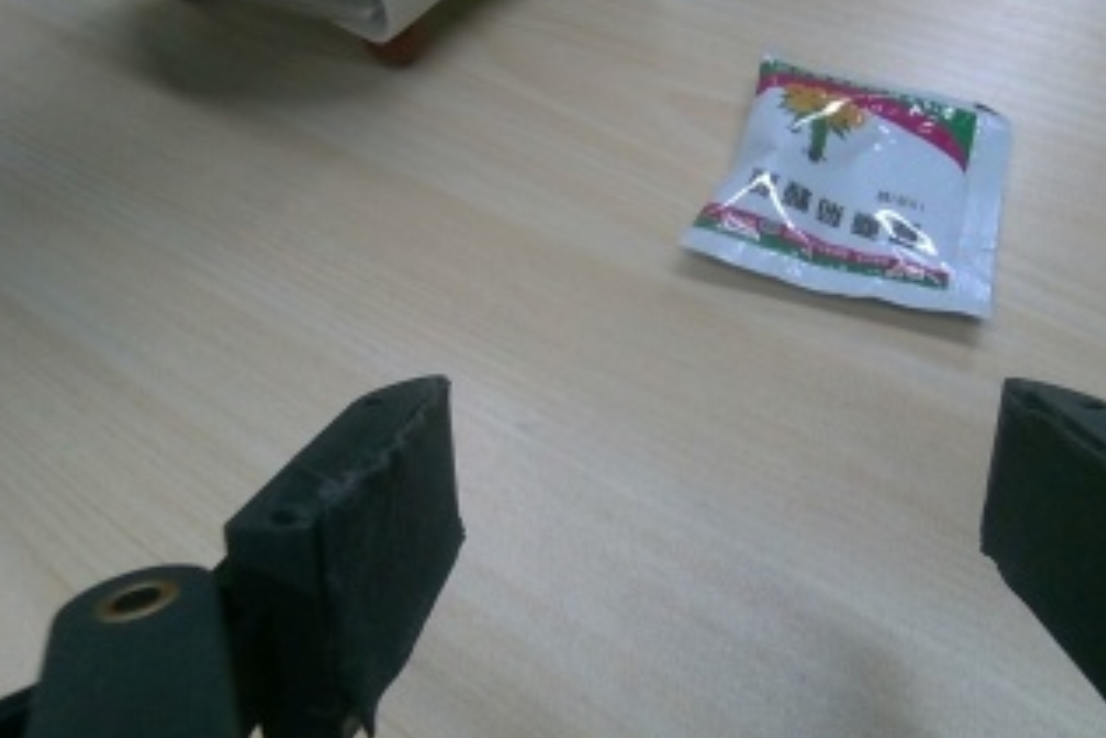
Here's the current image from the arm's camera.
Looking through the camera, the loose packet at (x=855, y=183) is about 18.5 cm away.
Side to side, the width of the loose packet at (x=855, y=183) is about 6.6 cm.
